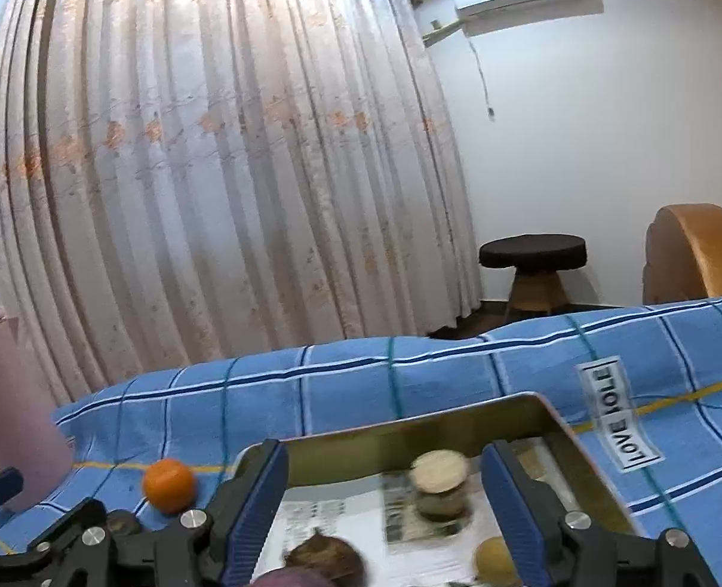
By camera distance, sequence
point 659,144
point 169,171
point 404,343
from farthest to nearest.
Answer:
1. point 659,144
2. point 169,171
3. point 404,343

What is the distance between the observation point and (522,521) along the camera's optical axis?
0.069 metres

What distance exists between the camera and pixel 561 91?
1789 millimetres

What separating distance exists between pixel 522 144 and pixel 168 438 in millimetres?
2418

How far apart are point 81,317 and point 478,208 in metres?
2.312

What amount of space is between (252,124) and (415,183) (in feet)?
3.309

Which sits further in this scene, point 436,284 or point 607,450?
point 436,284

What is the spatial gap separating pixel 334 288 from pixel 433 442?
4.173 ft

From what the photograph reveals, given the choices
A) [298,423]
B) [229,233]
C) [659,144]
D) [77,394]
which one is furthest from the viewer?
[659,144]

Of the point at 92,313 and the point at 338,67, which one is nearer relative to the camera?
the point at 92,313

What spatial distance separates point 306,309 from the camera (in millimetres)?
1386

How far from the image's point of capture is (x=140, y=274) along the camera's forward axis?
92.6 centimetres

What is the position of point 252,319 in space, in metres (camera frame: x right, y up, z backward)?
(-0.373, -0.081, -1.227)

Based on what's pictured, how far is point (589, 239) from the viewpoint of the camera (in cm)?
199.9

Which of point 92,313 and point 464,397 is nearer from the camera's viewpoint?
point 464,397

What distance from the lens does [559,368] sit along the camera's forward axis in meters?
0.233

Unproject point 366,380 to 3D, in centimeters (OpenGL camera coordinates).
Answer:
(0.4, -6.6, -27.3)

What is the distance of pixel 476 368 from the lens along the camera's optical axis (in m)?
0.255

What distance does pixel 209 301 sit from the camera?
1.167 metres

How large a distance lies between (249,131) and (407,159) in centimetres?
96.8

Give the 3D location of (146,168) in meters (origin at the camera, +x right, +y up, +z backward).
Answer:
(-0.668, 0.416, -0.962)

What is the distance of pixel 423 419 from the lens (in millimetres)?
216

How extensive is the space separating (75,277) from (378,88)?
5.508ft
